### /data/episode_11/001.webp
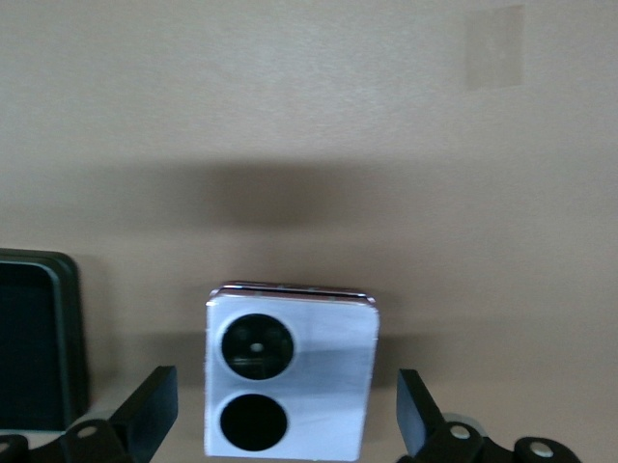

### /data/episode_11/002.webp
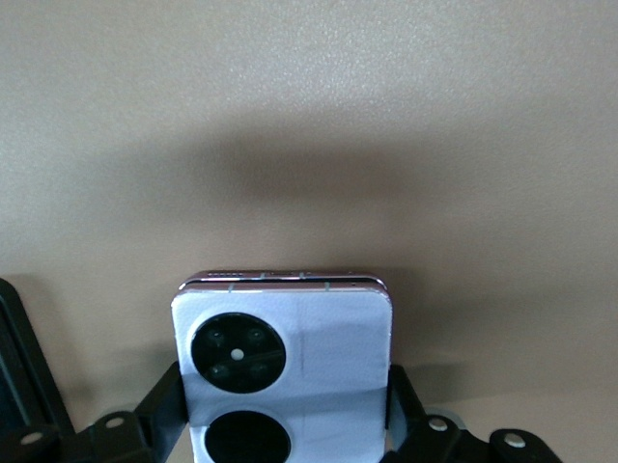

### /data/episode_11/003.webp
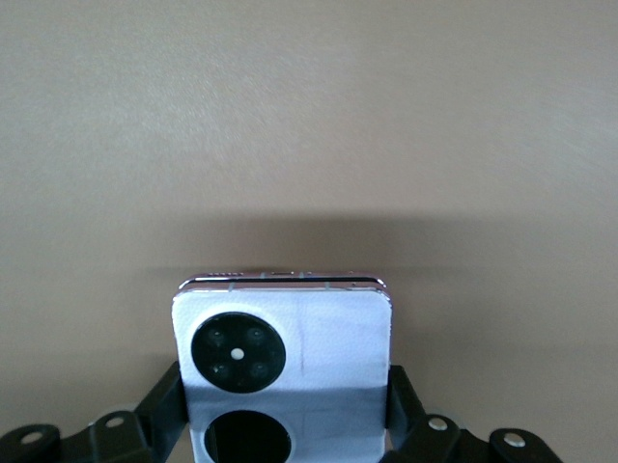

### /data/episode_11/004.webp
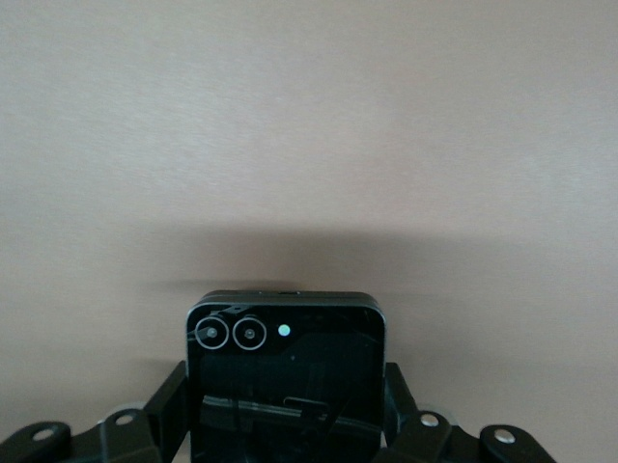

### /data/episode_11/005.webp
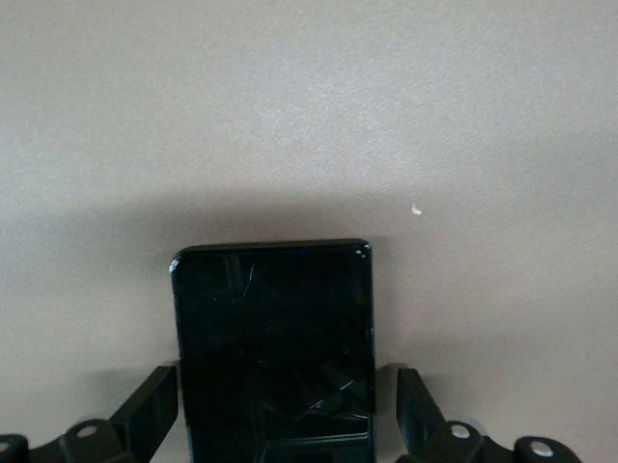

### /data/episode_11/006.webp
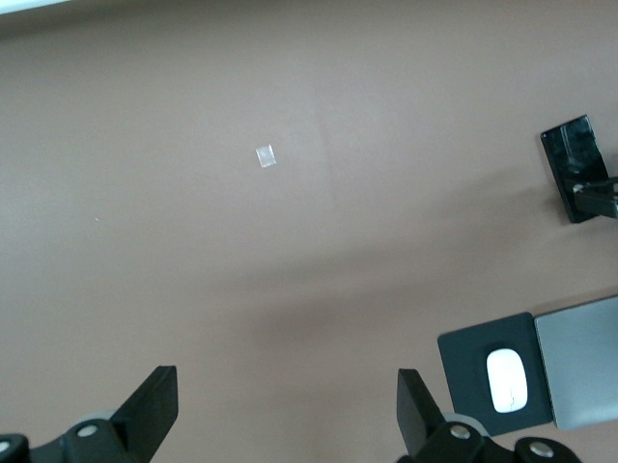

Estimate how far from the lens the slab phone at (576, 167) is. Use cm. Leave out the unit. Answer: 58.2
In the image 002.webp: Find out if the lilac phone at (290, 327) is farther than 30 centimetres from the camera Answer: Nope
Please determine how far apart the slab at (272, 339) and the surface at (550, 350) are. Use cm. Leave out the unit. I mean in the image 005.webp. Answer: 10.9
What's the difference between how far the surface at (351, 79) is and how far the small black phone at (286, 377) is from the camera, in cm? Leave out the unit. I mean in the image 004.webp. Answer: 3.6
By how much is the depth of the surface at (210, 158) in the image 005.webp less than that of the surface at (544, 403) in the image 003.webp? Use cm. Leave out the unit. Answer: 6.1
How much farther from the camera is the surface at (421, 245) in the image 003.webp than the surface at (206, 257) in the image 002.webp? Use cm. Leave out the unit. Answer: 4.1
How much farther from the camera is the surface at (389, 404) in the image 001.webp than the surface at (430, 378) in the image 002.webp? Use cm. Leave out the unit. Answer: 4.6
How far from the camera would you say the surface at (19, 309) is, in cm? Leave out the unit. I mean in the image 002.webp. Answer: 14.4
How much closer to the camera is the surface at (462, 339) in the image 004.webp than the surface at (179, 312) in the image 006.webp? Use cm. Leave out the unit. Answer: 43.8
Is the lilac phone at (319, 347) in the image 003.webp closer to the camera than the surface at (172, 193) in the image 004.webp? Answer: Yep
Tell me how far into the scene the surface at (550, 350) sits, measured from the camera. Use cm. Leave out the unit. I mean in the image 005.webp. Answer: 14.6
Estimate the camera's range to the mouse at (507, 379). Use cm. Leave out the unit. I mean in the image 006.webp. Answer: 61.8
